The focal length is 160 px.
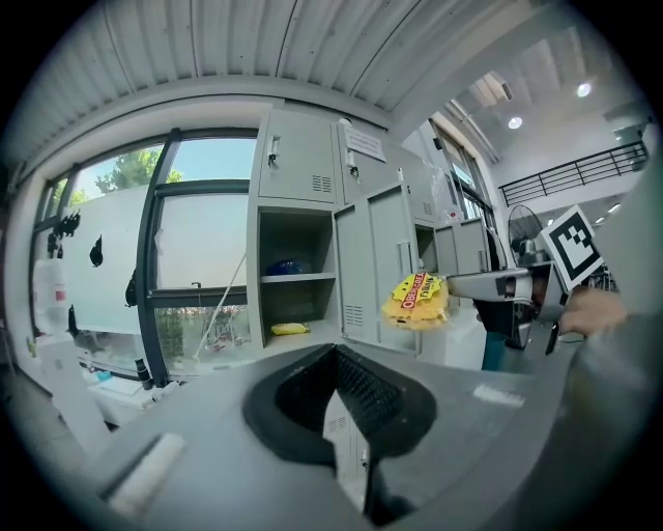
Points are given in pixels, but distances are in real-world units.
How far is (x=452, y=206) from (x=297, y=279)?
1184mm

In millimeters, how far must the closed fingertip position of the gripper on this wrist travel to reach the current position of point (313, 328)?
522

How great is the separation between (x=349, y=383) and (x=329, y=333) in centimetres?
46.6

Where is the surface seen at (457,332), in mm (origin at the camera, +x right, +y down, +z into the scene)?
(668, 353, 676)

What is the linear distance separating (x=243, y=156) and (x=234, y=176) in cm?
23.4

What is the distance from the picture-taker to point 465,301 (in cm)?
60.2

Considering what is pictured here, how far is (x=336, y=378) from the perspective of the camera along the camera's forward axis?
0.10 meters

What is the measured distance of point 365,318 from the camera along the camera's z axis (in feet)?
1.37

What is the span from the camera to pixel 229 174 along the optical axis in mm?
1017

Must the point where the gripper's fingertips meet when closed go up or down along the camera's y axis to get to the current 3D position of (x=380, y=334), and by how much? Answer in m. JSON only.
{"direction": "down", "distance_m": 0.126}

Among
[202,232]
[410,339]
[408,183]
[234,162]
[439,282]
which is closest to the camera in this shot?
[439,282]

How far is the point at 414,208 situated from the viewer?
678 millimetres

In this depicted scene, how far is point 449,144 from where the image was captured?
9.172ft

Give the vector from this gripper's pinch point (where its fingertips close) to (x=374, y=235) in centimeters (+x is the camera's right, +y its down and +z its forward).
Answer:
(10.4, -13.8, 30.0)

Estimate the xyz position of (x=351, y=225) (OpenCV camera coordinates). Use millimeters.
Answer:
(56, -125, 461)

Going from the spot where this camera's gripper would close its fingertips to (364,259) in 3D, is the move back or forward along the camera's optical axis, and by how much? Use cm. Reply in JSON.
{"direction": "forward", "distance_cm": 31.4}

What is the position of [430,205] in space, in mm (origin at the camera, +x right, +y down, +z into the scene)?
(526, -332, 736)

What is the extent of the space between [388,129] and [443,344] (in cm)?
199.7

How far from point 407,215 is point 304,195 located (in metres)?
0.32

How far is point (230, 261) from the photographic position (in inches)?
39.13

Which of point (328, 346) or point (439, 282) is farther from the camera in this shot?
point (439, 282)

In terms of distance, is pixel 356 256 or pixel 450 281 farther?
pixel 356 256

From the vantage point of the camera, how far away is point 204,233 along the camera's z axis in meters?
0.93

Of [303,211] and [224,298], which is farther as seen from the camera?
[224,298]

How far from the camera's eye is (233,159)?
103.8 cm

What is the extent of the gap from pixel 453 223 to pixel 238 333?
62.09 inches

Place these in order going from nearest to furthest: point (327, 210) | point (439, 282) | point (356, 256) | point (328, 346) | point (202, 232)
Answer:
point (328, 346), point (439, 282), point (356, 256), point (327, 210), point (202, 232)
